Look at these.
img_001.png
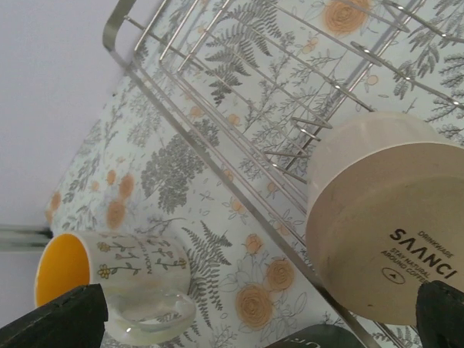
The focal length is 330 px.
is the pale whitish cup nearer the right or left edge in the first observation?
Right.
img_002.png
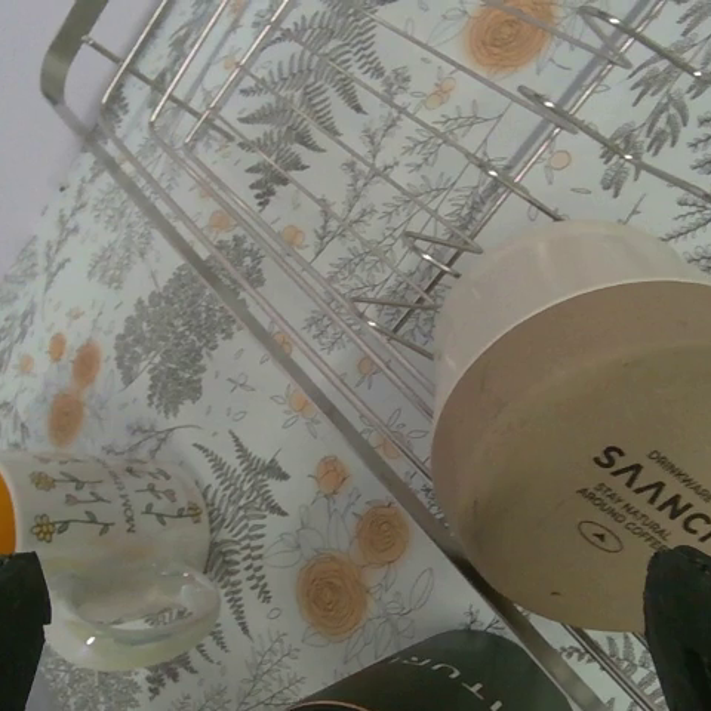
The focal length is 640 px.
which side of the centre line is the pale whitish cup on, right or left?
Right.
